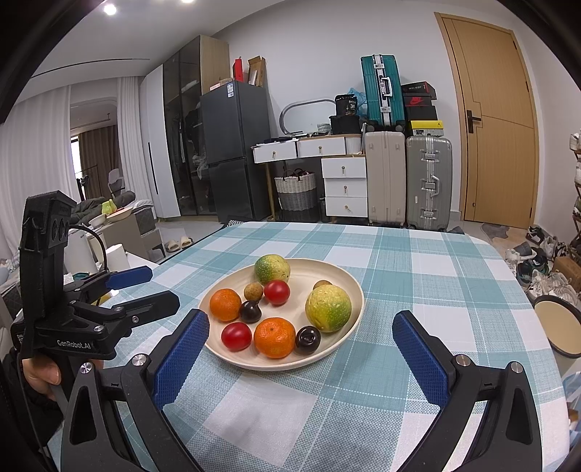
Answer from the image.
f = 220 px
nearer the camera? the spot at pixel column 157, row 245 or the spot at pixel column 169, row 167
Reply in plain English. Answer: the spot at pixel column 157, row 245
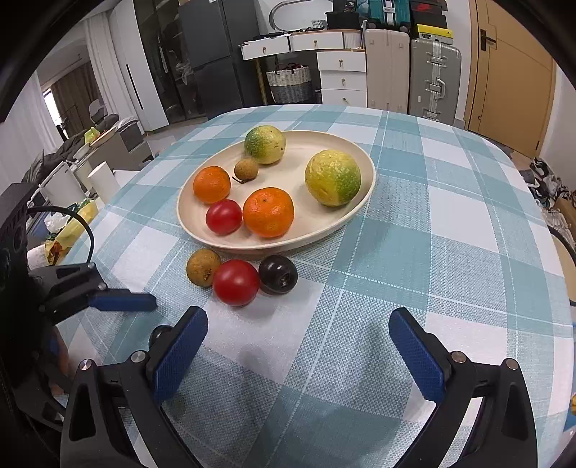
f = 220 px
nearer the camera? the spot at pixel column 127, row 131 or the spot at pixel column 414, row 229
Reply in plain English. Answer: the spot at pixel column 414, row 229
